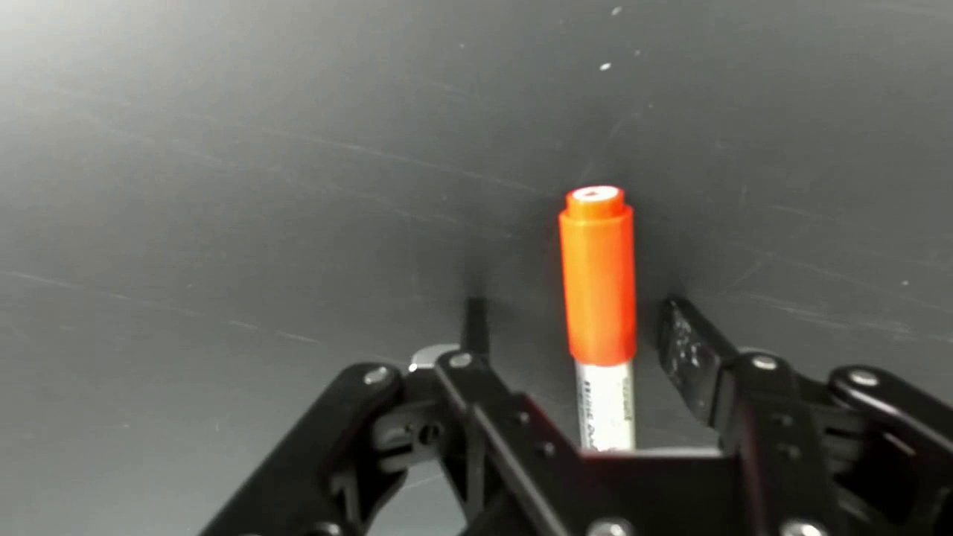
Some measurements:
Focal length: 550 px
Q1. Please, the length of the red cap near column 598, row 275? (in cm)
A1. approximately 5.1 centimetres

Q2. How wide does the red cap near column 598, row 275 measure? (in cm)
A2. approximately 1.9 centimetres

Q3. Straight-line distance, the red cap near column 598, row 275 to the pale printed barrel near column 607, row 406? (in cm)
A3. approximately 4.3 centimetres

